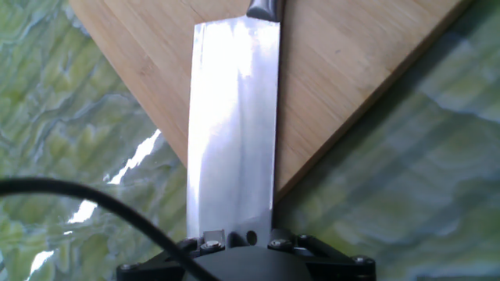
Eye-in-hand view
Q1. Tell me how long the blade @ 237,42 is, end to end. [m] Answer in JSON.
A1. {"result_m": 0.158}

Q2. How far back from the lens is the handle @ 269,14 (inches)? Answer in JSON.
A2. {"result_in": 9.9}

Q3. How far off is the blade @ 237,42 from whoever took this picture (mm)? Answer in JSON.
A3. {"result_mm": 266}

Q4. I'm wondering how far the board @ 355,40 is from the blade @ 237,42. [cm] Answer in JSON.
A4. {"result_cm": 8.6}

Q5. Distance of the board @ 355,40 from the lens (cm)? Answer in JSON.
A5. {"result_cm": 23.2}

